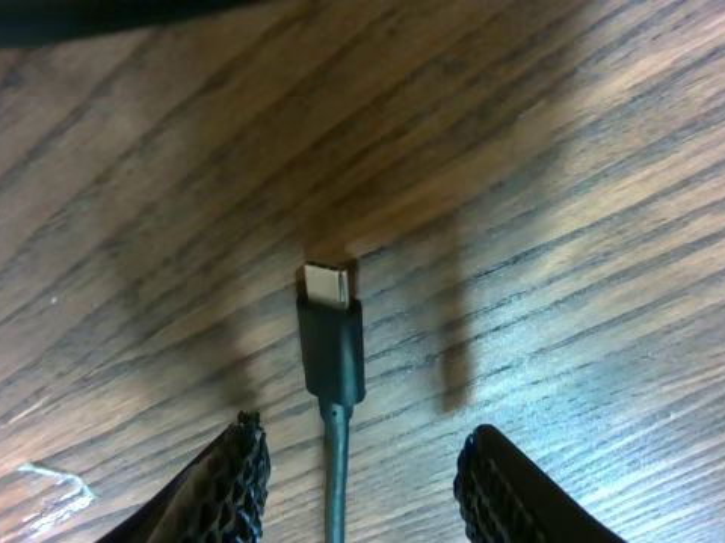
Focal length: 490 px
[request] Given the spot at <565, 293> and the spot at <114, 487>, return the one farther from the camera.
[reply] spot at <114, 487>
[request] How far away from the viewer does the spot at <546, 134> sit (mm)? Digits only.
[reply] 79
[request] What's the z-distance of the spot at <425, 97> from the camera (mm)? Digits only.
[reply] 76
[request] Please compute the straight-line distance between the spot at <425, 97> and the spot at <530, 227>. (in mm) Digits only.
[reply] 30
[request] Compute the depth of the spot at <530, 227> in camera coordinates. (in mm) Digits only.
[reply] 87
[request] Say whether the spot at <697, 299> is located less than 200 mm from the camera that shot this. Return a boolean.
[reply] true
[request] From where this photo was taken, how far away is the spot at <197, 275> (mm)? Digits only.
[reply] 91
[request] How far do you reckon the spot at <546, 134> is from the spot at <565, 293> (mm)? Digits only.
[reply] 32
